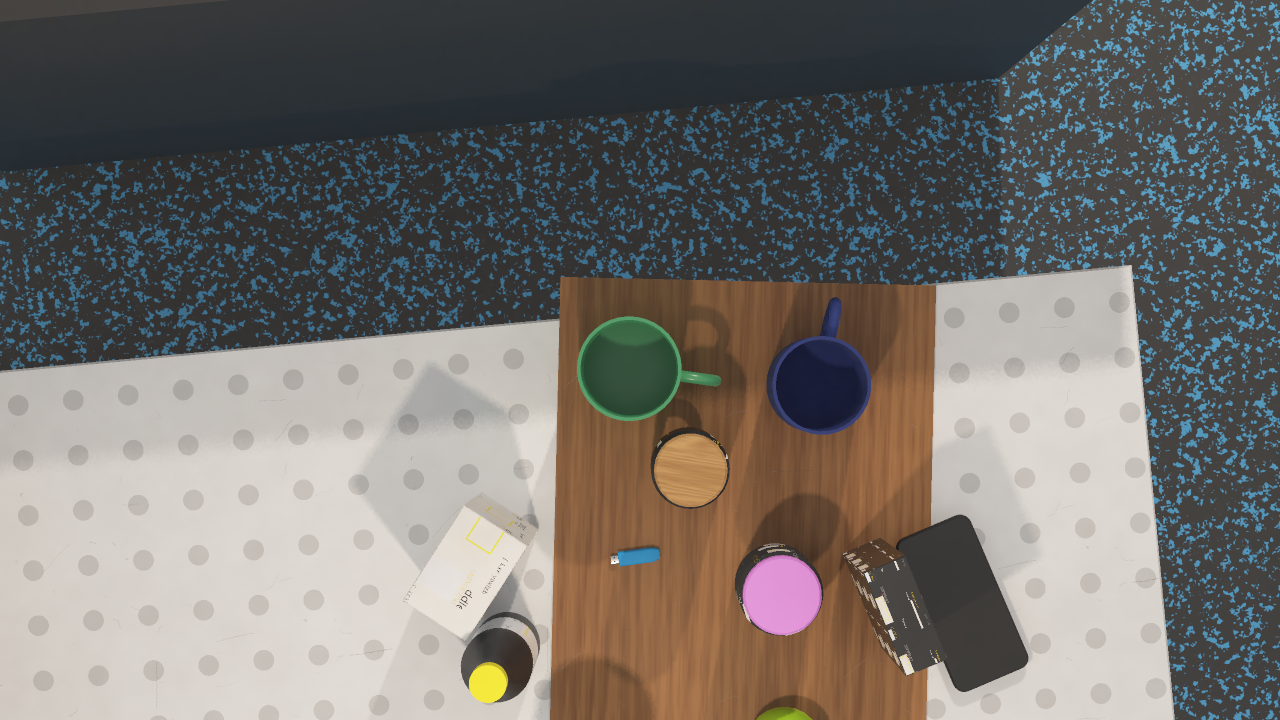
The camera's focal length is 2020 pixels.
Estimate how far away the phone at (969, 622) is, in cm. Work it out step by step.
Actual size ≈ 15.0 cm
Opposite edges: (929, 526), (994, 679)
Size in pixels = sqrt((994 - 929)^2 + (679 - 526)^2) = 166 px
Distance from the camera = focal length * actual size / size in pixels = 2020 * 15.0 / 166 = 182.5 cm
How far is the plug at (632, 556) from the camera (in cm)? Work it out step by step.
Actual size ≈ 4.4 cm
Opposite edges: (611, 560), (658, 553)
Size in pixels = sqrt((658 - 611)^2 + (560 - 553)^2) = 48 px
Distance from the camera = focal length * actual size / size in pixels = 2020 * 4.4 / 48 = 185.2 cm
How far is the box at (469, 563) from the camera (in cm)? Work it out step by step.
Actual size ≈ 6.2 cm
Opposite edges: (439, 544), (502, 585)
Size in pixels = sqrt((502 - 439)^2 + (585 - 544)^2) = 75 px
Distance from the camera = focal length * actual size / size in pixels = 2020 * 6.2 / 75 = 167.0 cm
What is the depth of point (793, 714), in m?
1.79
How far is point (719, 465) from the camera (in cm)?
172.8
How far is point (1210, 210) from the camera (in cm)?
246.2
